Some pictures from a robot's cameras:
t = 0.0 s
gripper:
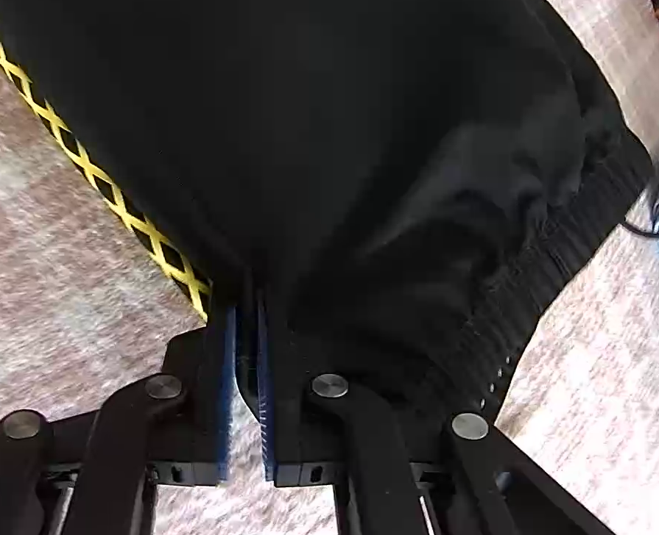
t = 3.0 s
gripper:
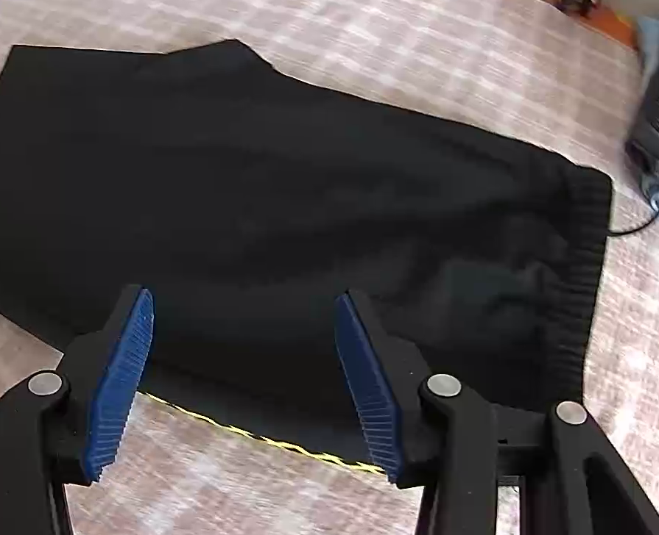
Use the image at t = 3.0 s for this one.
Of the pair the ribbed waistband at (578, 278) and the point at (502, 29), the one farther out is the point at (502, 29).
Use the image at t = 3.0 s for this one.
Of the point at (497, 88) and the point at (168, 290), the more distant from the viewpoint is the point at (497, 88).
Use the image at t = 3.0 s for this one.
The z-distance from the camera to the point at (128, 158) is 25.8 centimetres.
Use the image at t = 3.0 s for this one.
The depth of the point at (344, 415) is 20.2 centimetres.
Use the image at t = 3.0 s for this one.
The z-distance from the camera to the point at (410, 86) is 30.7 centimetres.
